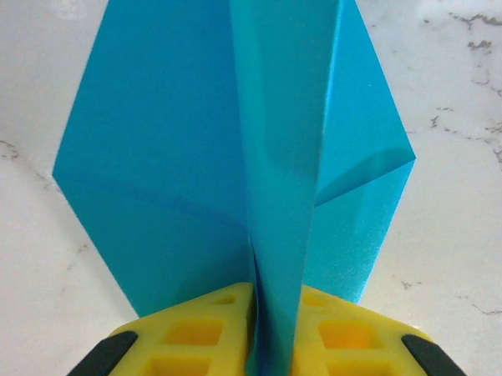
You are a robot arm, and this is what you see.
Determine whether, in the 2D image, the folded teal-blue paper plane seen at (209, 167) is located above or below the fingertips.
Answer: In the 2D image, the folded teal-blue paper plane seen at (209, 167) is above the fingertips.
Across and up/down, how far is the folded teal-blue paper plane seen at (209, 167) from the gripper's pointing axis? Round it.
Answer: Shift 2 cm left and 4 cm up.
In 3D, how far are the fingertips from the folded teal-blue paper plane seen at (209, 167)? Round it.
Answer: Around 4 cm, I'd say.
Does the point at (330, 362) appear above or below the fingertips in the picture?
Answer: In the picture, the point at (330, 362) is below the fingertips.
